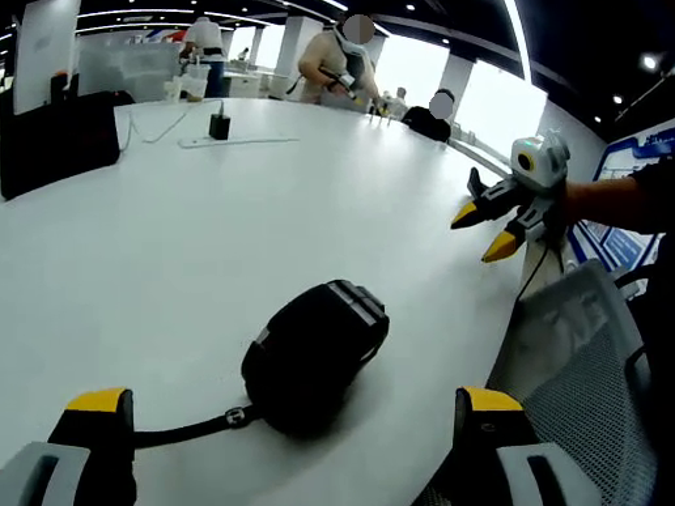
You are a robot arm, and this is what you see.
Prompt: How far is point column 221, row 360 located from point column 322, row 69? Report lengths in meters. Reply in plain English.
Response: Measured in 3D, the distance from point column 221, row 360 to point column 322, row 69 is 1.692 metres.

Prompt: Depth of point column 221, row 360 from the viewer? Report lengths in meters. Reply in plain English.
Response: In this image, the depth of point column 221, row 360 is roughly 0.177 metres.

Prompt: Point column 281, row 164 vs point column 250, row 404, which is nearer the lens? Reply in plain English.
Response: Of point column 281, row 164 and point column 250, row 404, nearest the camera position is point column 250, row 404.

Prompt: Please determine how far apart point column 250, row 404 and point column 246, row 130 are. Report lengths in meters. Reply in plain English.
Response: The actual distance between point column 250, row 404 and point column 246, row 130 is close to 0.665 metres.

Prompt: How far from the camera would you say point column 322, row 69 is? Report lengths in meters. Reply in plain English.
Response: The camera is separated from point column 322, row 69 by 1.397 metres.

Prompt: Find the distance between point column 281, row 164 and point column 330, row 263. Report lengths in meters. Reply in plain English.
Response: From point column 281, row 164 to point column 330, row 263 it is 0.283 metres.

